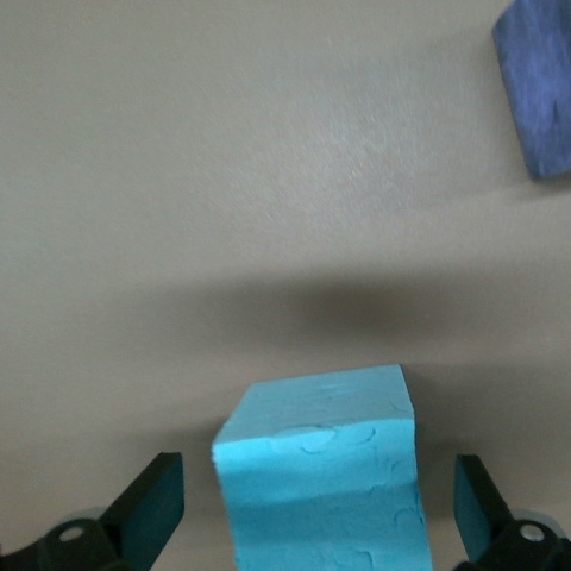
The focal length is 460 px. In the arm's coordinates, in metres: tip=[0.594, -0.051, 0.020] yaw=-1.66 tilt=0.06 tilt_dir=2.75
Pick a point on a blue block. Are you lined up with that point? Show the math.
Blue block: pixel (319, 477)
Going straight down, the gripper lands at: (320, 464)
Offset right in the picture ≈ 0.002 m
Offset up in the picture ≈ 0.011 m, after correcting for the viewing angle (in raw pixels, the point is below the landing spot)
Picture right, in the arm's axes = (cos(yaw), sin(yaw)) = (cos(-1.66), sin(-1.66)) = (-0.089, -0.996)
Picture up, in the arm's axes = (-sin(yaw), cos(yaw)) = (0.996, -0.089)
Move = offset right × picture right + offset up × picture up = 0.002 × (-0.089, -0.996) + 0.011 × (0.996, -0.089) = (0.011, -0.003) m
Goal = tip + move = (0.594, -0.051) + (0.011, -0.003) = (0.605, -0.054) m
Distance to move = √(0.011² + (-0.003)²) = 0.011 m
Lined up (within 0.02 m)? 0.011 < 0.02, so yes
